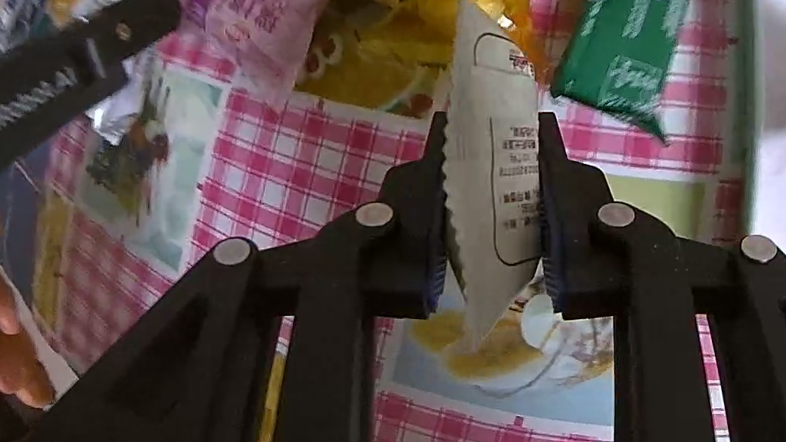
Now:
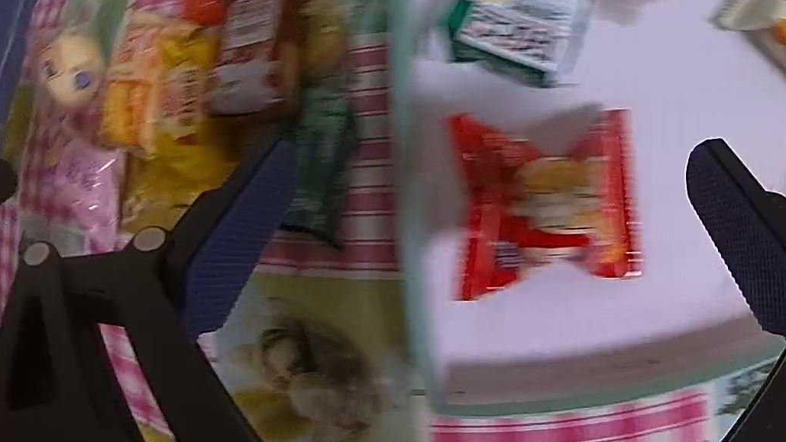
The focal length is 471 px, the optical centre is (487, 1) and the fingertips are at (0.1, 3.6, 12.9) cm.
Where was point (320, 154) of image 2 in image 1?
[666, 26]
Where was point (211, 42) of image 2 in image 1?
out of view
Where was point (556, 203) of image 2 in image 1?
out of view
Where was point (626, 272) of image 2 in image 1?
out of view
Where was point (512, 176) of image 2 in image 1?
out of view
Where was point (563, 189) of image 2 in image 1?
out of view
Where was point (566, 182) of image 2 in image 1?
out of view
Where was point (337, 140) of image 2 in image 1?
[679, 13]
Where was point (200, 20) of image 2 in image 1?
out of view
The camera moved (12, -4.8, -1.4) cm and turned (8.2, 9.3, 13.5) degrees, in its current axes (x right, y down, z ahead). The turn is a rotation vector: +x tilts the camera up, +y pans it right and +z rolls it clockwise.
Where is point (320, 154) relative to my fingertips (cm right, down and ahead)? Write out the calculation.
Same point in image 1: (666, 26)
Lens distortion: too large to triangulate
Estimated depth ≈ 19.7 cm
Right of the camera ≈ -7.6 cm
Down from the camera ≈ 7.0 cm
From the fingertips = (right, down, depth) - fingertips = (-7.6, 7.0, 19.7) - (0.1, 3.6, 12.9) = (-7.7, 3.4, 6.8) cm
Between the fingers? no
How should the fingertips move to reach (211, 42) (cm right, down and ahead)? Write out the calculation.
Same point in image 1: out of view, so can't triangulate
Estimated depth ≈ 23.0 cm
Right of the camera ≈ -15.4 cm
Down from the camera ≈ 2.3 cm
From the fingertips = (right, down, depth) - fingertips = (-15.4, 2.3, 23.0) - (0.1, 3.6, 12.9) = (-15.5, -1.3, 10.1) cm
Between the fingers? no
